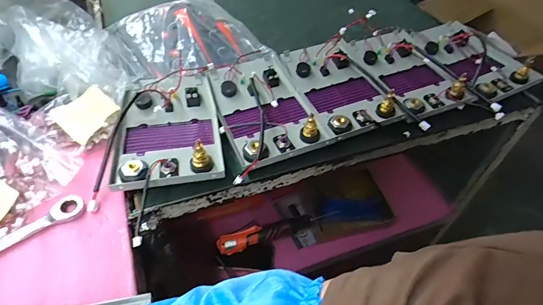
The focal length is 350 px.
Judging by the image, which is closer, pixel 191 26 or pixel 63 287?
pixel 63 287

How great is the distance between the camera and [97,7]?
33.09 inches

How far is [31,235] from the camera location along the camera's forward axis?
0.42 metres

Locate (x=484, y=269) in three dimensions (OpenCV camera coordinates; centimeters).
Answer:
(11.4, 6.2, 18.5)

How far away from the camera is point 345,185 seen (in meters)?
0.88

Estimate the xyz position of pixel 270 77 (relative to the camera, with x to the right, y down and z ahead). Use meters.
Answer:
(-0.002, -0.132, 0.613)

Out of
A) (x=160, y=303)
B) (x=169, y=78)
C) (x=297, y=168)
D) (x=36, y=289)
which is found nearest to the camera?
(x=160, y=303)

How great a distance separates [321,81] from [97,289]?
495mm

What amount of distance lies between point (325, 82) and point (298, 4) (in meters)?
0.31

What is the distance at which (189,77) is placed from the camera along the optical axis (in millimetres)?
618

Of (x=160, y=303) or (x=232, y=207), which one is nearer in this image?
(x=160, y=303)

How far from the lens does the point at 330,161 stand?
0.54 metres

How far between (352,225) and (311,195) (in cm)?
13.2

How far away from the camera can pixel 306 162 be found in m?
0.53

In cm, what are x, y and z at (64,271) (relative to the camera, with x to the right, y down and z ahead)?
(-23.9, 13.7, 40.0)

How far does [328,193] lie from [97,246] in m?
0.60

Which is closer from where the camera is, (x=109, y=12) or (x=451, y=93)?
(x=451, y=93)

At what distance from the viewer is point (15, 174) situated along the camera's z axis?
46.1cm

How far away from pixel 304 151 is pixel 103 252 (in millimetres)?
298

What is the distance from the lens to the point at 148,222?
0.47 m

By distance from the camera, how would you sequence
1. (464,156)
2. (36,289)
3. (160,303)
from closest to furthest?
(160,303)
(36,289)
(464,156)

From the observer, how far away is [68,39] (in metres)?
0.59

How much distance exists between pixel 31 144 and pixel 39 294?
21.8cm
